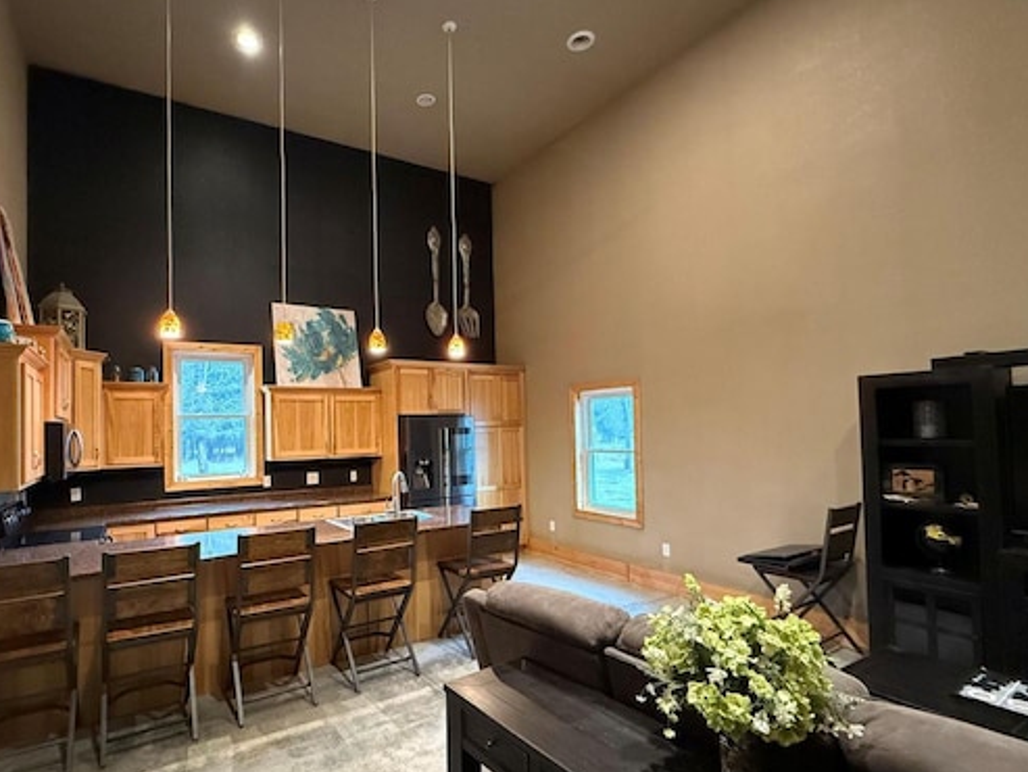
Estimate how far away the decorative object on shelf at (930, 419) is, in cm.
336.9
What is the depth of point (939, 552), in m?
3.305
